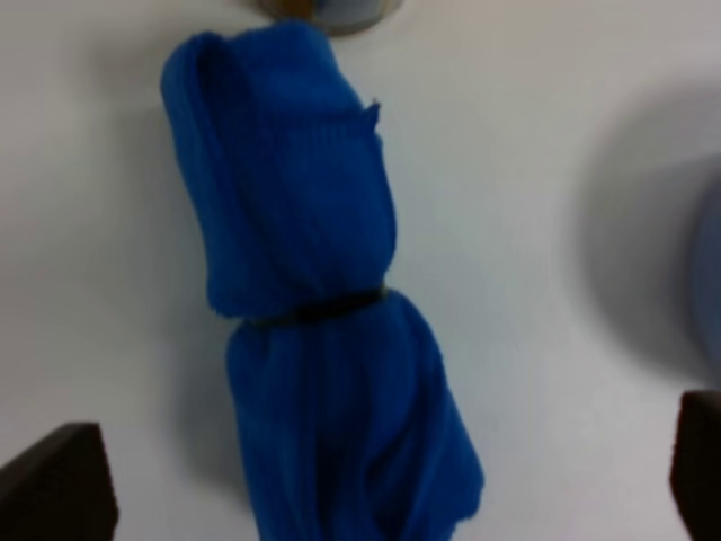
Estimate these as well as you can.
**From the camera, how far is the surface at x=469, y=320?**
about 21.7 centimetres

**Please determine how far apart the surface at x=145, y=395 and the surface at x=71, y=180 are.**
about 6.4 centimetres

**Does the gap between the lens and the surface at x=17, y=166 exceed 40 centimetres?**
no

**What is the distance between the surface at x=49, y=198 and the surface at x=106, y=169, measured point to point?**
about 1.8 centimetres

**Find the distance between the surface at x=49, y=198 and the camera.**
about 19.3 centimetres

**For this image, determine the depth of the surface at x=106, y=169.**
about 19.6 centimetres

